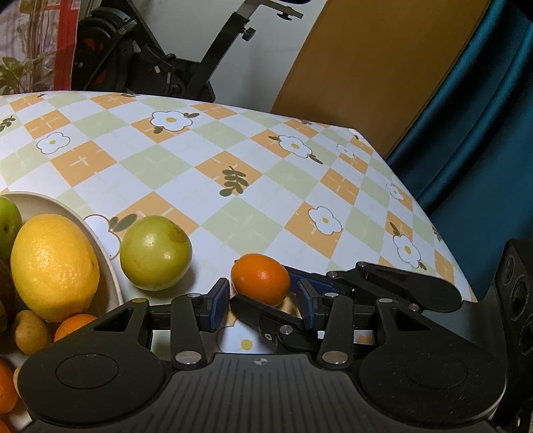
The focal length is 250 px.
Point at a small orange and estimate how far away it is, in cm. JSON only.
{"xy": [260, 279], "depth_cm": 15.3}
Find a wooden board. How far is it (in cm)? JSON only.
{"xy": [366, 66], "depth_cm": 42.4}
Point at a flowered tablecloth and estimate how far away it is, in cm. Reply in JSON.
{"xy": [232, 149], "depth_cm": 29.3}
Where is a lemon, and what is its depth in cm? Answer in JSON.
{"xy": [54, 266], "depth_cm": 8.8}
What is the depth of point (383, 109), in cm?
48.4
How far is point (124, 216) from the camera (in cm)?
17.9
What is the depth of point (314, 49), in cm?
42.5
